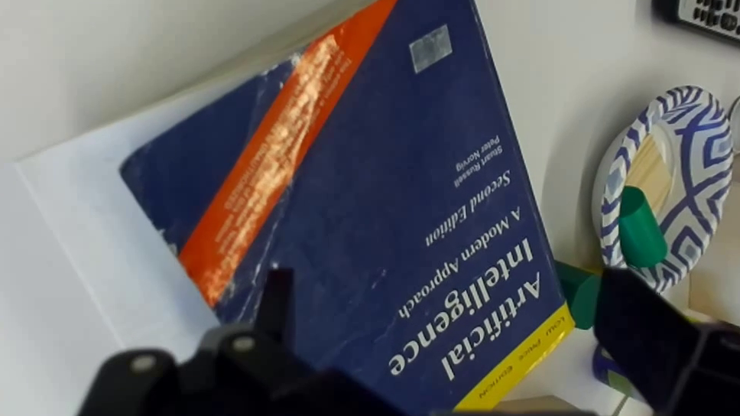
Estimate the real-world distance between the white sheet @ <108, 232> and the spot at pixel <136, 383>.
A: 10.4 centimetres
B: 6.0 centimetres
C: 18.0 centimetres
A: 10.4 centimetres
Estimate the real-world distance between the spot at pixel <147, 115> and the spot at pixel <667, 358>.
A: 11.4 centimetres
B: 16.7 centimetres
B: 16.7 centimetres
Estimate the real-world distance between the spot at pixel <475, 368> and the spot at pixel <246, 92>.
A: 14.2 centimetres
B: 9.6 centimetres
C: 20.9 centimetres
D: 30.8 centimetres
C: 20.9 centimetres
